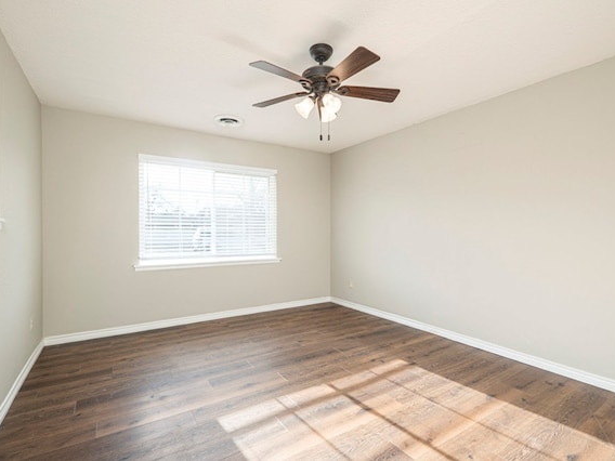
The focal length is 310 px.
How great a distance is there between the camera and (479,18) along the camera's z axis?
75.5 inches

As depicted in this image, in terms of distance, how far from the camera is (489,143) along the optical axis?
3062 mm

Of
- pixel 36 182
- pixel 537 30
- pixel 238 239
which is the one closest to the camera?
pixel 537 30

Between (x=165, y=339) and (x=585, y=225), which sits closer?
(x=585, y=225)

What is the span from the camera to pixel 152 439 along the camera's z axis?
1.79 m

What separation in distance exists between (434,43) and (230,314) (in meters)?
3.81

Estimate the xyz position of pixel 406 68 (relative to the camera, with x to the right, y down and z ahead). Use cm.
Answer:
(81, -132, 249)

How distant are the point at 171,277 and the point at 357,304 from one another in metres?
2.66

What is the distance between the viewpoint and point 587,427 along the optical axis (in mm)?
1889

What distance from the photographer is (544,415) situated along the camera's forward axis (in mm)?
2012

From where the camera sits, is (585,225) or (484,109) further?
(484,109)

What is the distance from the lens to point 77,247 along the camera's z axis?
133 inches

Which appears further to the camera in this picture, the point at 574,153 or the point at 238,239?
the point at 238,239

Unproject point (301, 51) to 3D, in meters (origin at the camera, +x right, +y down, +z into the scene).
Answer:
(-0.04, -1.31, 2.24)

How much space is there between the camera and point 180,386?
240cm

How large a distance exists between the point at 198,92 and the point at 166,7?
1099 millimetres

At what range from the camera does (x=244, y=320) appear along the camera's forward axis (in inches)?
161

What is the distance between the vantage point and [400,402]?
218 cm

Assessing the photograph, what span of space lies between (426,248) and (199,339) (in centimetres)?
282

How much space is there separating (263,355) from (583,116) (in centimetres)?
345

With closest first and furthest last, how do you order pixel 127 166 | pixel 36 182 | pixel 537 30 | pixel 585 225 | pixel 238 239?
pixel 537 30 < pixel 585 225 < pixel 36 182 < pixel 127 166 < pixel 238 239

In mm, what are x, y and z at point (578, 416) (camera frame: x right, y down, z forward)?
(1787, 1224, 2007)

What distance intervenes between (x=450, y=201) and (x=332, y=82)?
2.01 m
